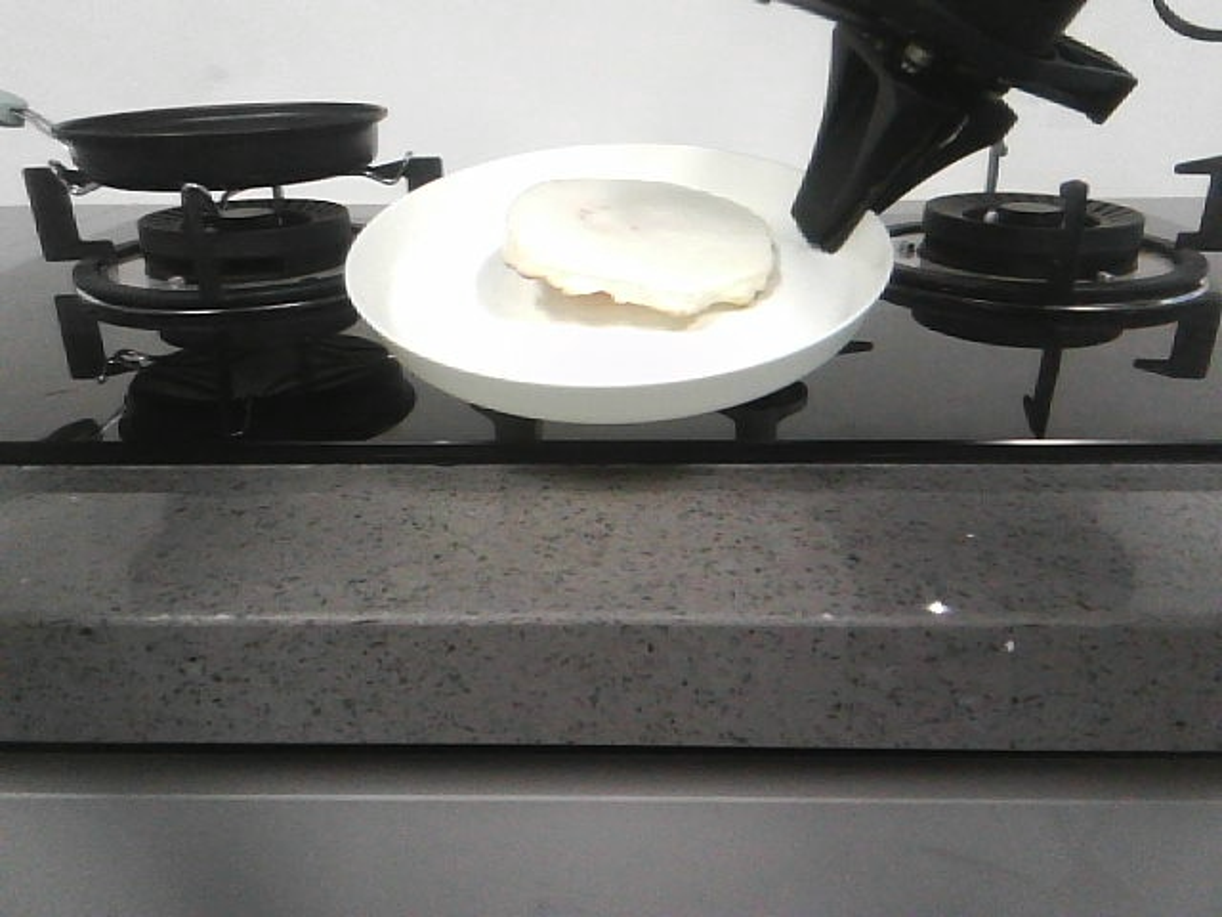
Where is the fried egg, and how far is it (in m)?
(676, 235), 0.536 m
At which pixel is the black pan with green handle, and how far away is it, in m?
(189, 146), 0.429 m
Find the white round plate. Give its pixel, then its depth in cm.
(617, 283), 29.7 cm
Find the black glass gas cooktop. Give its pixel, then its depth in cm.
(1037, 323), 44.0 cm
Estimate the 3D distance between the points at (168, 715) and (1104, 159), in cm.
79.9
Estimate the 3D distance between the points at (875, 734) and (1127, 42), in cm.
71.8
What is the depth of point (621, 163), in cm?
39.8
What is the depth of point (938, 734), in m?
0.242
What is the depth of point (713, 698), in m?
0.239
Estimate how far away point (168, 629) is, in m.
0.235
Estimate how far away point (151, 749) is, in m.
0.286
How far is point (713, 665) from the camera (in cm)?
23.5
